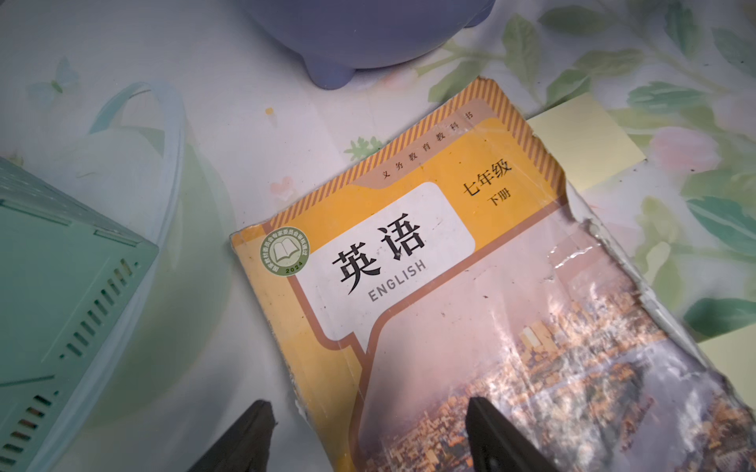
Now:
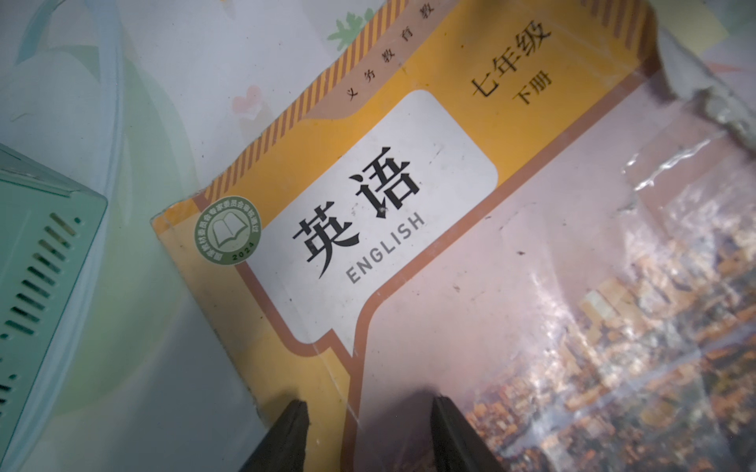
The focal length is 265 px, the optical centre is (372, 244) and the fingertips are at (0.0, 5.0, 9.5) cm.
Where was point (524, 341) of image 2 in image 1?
[483, 355]
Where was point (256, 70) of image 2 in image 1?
[290, 166]
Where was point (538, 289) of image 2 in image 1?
[495, 322]
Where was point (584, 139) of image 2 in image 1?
[527, 232]
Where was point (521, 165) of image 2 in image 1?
[490, 241]
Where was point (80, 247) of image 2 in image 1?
[132, 284]
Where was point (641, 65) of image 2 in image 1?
[558, 198]
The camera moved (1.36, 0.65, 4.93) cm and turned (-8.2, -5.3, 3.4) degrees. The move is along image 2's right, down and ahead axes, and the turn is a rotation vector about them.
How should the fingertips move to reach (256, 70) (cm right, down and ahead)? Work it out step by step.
Match in image 1: (290, 166)
Lens distortion: small, but non-square pixels can throw off triangulation
Estimated depth ≈ 13.3 cm
Right of the camera ≈ -5.8 cm
Down from the camera ≈ -8.2 cm
From the fingertips = (right, down, depth) − fingertips = (-5.8, -8.2, 13.3) − (0.0, 5.0, 9.5) = (-5.8, -13.2, 3.8) cm
Between the fingers? no
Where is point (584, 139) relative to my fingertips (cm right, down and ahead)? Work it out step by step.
Match in image 1: (527, 232)
Lens distortion: small, but non-square pixels can throw off triangulation
Estimated depth ≈ 9.4 cm
Right of the camera ≈ 7.6 cm
Down from the camera ≈ -3.5 cm
From the fingertips = (right, down, depth) − fingertips = (7.6, -3.5, 9.4) − (0.0, 5.0, 9.5) = (7.6, -8.5, -0.1) cm
Between the fingers? no
